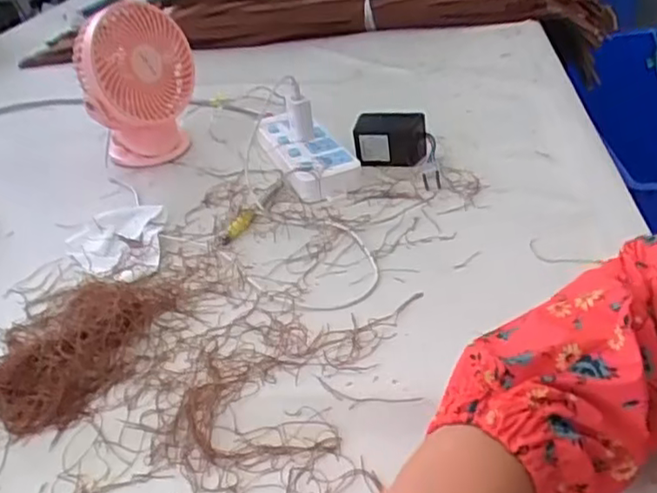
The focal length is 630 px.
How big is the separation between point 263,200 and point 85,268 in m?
0.19

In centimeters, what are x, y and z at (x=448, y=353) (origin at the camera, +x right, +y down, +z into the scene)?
(8.7, 7.8, 46.0)

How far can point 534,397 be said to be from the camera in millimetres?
294

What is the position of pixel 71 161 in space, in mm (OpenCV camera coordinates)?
(-415, -138, 1023)

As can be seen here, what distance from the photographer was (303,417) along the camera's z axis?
41.7 centimetres

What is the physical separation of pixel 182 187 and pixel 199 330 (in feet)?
0.88

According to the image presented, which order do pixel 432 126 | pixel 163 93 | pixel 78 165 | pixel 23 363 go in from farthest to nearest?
pixel 78 165, pixel 432 126, pixel 163 93, pixel 23 363

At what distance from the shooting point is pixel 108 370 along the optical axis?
465 mm

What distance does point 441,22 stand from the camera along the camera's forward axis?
3.448ft

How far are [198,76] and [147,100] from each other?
48.6cm

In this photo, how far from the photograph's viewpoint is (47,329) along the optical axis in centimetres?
51.9

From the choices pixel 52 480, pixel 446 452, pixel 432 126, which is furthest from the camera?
pixel 432 126

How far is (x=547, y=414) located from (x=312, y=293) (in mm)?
268

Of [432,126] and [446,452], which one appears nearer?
[446,452]

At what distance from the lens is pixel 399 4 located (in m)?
1.07

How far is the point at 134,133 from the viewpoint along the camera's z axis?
0.74m

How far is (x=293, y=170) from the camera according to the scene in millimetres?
669

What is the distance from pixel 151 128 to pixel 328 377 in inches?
16.72

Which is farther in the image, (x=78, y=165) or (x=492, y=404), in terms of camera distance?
(x=78, y=165)

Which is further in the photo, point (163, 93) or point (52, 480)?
point (163, 93)

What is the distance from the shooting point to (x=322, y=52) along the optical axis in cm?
100.7

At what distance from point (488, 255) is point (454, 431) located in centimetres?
28.1

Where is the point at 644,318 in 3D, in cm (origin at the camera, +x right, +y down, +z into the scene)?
(15.4, 3.5, 30.8)
